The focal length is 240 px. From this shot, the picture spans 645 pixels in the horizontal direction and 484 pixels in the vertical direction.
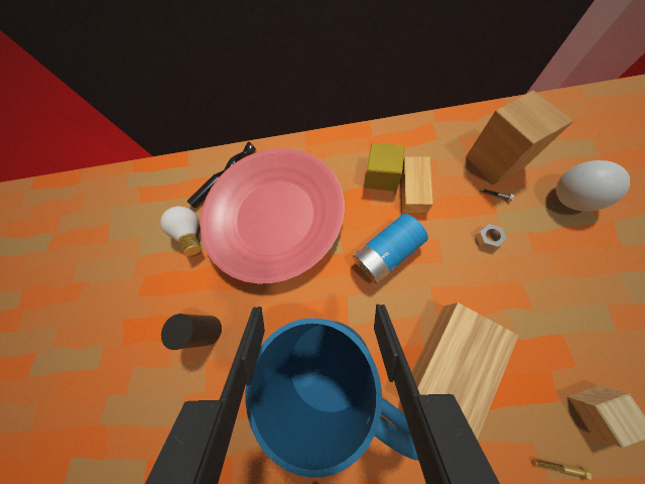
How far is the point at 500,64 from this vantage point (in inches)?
23.41

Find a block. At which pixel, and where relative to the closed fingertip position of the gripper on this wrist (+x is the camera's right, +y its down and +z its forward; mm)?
[465,361], offset (103, 40, 29)

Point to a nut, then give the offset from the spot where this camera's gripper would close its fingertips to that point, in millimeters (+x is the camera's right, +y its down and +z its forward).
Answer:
(496, 235), offset (163, -50, 82)

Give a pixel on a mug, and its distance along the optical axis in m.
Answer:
[320, 399], 0.201 m

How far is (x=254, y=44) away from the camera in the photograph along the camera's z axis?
20.16 inches

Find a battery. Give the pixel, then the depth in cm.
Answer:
(390,247), 20.5 cm

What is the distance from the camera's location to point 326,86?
0.612m

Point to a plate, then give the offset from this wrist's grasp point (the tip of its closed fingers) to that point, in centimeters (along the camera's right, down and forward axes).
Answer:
(272, 216), offset (-5.2, -7.2, 12.0)

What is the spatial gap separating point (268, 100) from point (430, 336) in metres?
0.667

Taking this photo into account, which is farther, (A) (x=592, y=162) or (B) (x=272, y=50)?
(B) (x=272, y=50)

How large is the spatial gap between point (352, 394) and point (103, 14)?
0.733 meters

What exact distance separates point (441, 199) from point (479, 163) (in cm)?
5.2

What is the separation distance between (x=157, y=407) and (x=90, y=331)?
0.372 feet

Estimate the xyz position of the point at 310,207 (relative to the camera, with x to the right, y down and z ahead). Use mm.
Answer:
(-12, -37, 260)

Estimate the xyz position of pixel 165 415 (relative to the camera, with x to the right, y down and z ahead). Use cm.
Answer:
(-14.0, 15.5, 21.6)

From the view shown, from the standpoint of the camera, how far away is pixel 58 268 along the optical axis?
0.927 feet

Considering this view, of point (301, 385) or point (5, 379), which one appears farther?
point (5, 379)

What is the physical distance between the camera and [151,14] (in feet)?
1.480

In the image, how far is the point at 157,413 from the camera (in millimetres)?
218

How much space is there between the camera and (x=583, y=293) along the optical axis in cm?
20.4

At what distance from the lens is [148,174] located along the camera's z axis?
0.311 meters

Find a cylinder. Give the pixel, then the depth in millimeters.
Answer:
[190,331], 193 millimeters

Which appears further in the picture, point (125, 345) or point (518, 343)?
point (125, 345)
